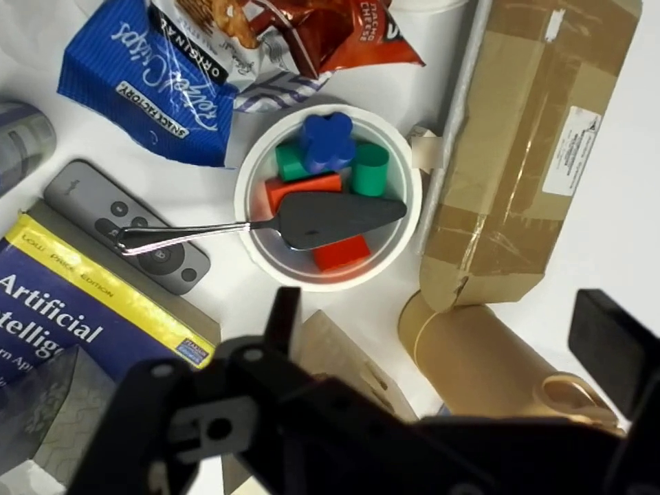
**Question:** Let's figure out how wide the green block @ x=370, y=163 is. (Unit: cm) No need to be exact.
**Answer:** About 3 centimeters.

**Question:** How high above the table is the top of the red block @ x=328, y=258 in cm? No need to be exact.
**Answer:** About 6 centimeters.

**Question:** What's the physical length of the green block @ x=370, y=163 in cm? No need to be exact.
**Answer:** About 4 centimeters.

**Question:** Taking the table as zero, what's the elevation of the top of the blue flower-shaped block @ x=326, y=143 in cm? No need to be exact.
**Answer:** About 8 centimeters.

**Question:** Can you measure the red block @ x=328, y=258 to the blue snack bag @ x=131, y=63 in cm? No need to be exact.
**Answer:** About 21 centimeters.

